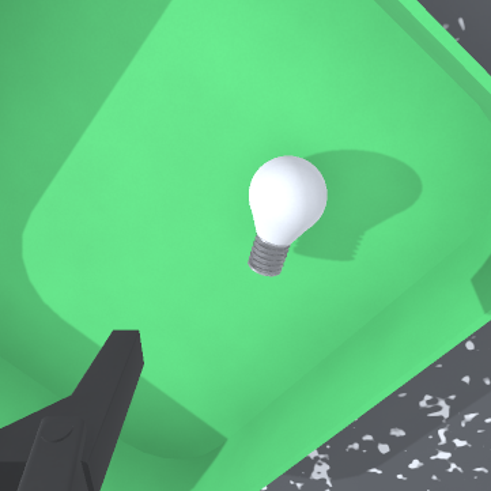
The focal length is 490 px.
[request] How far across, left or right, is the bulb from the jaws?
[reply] 0.8 centimetres to the left.
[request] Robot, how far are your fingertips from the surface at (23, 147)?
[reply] 12.9 centimetres.
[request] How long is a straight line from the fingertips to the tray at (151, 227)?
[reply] 9.4 centimetres.
